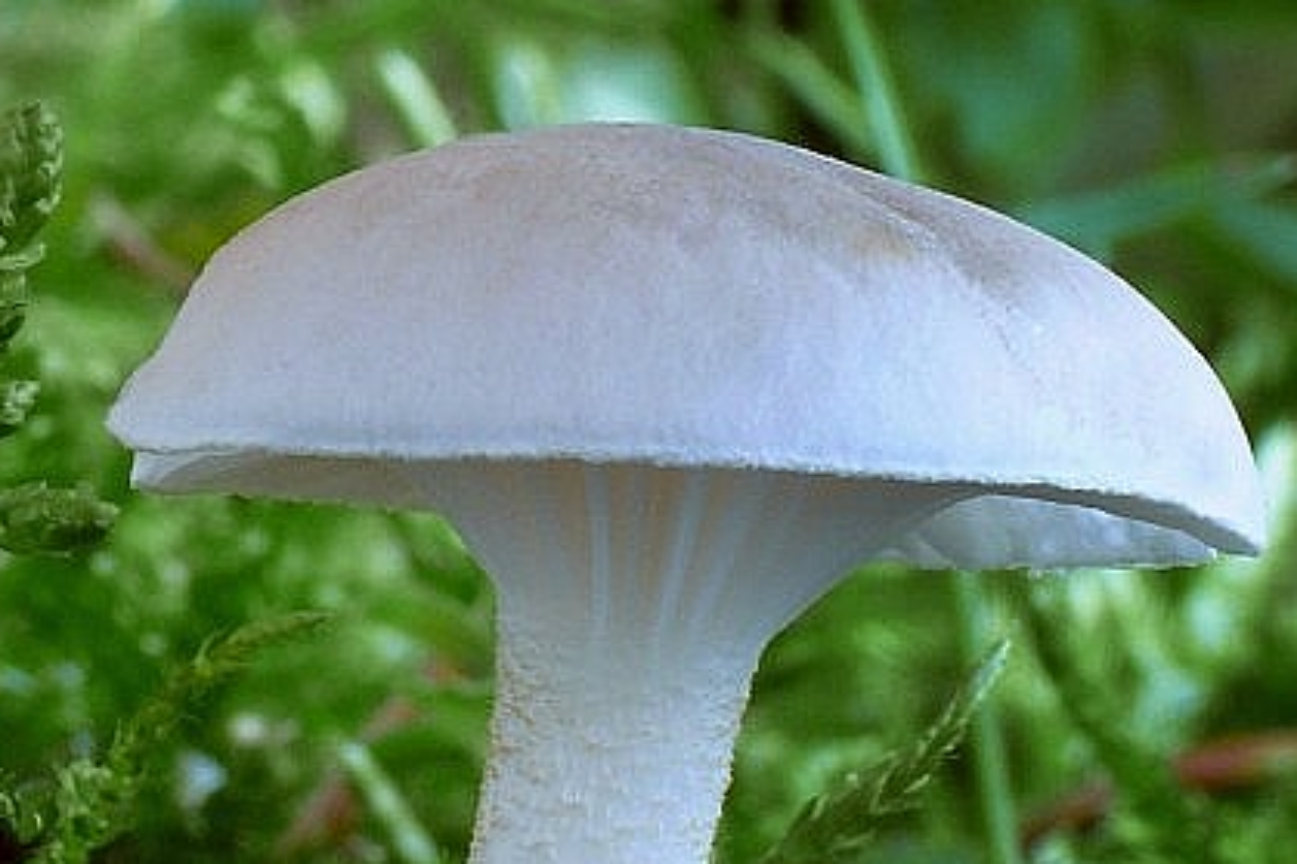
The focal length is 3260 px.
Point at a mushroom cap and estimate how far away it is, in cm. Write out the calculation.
Pixel: (694, 348)
Endpoints: (193, 301), (1224, 394)
Span in pixels = √((1224 − 193)² + (394 − 301)²) = 1035 px
Actual span ≈ 3.3 cm
Distance = focal length × actual span / span in pixels = 3260 × 3.3 / 1035 = 10.4 cm
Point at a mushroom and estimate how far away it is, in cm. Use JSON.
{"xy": [633, 645], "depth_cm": 11.8}
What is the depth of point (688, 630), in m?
0.119
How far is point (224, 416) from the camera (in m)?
0.103
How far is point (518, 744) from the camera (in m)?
0.120
